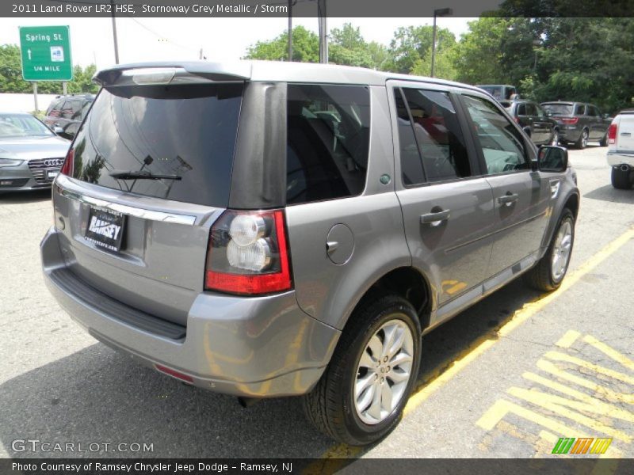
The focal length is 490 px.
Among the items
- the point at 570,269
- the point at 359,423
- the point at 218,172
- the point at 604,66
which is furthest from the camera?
the point at 604,66

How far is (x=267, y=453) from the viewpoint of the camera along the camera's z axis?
2.49 m

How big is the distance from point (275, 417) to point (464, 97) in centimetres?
236

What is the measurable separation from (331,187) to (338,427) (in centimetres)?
113

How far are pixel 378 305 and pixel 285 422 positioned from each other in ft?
2.99

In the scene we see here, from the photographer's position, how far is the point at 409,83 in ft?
9.20

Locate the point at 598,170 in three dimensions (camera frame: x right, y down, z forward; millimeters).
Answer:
(7705, -1831, 13492)

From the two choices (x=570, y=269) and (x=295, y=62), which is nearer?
(x=295, y=62)

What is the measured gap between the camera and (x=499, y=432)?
105 inches

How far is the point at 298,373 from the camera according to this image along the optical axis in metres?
2.08

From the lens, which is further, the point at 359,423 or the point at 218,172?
the point at 359,423

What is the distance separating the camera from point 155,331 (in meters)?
2.12

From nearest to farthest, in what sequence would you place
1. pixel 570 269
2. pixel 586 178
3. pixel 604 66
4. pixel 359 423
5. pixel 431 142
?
pixel 359 423, pixel 431 142, pixel 570 269, pixel 586 178, pixel 604 66

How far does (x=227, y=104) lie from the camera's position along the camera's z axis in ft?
6.65

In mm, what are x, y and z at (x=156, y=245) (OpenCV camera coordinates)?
(-683, 32, 2100)

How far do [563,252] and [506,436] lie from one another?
271 centimetres

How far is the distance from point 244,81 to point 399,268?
1204mm

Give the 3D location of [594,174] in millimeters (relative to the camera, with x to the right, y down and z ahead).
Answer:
(7170, -1626, 12734)

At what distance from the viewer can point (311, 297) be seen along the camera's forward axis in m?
2.03

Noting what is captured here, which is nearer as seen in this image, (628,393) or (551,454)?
(551,454)

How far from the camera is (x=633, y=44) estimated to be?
2856 centimetres

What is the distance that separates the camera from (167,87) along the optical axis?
88.4 inches

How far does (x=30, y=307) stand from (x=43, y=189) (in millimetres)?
5411
